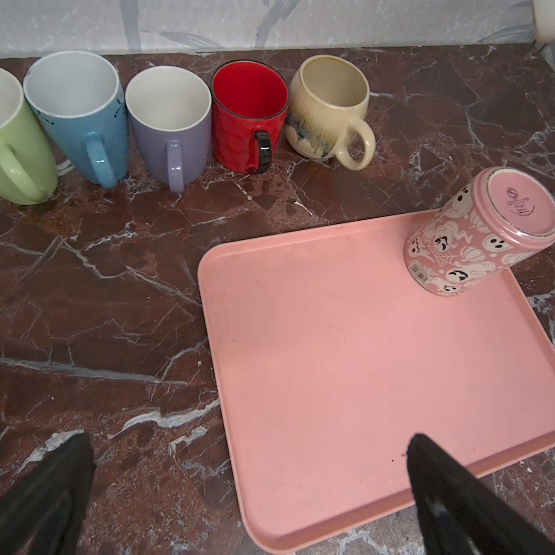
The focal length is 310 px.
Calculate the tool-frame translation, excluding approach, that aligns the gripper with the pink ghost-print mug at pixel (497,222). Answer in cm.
21.5 right and 0.4 up

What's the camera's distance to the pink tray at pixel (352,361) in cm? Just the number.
32.7

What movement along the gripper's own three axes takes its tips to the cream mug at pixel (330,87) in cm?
10.0 right, 11.0 up and 39.8 forward

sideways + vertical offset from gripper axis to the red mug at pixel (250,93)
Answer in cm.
0.3 left and 10.3 up

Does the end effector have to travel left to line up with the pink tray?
No

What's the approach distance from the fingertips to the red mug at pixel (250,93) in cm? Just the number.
37.2

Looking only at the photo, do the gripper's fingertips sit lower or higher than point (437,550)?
Higher

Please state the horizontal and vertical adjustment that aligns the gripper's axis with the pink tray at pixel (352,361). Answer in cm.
10.4 right and 13.5 down

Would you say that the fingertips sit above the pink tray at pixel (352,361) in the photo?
No

